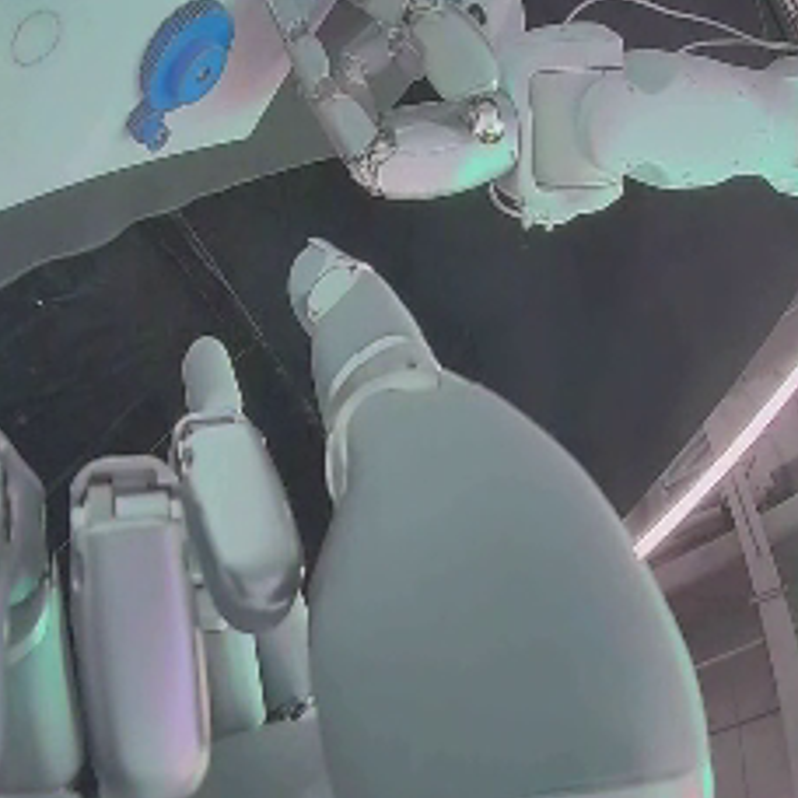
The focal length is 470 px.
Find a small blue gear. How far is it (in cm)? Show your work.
Pixel: (187, 50)
Endpoints: (143, 142), (213, 1)
Size in pixels = sqrt((213 - 143)^2 + (142 - 1)^2) = 157 px
True size ≈ 7.7 cm
Distance from the camera = focal length * true size / size in pixels = 470 * 7.7 / 157 = 23.1 cm
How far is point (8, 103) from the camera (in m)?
0.158
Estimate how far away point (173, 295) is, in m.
0.941
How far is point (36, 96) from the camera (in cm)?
17.0
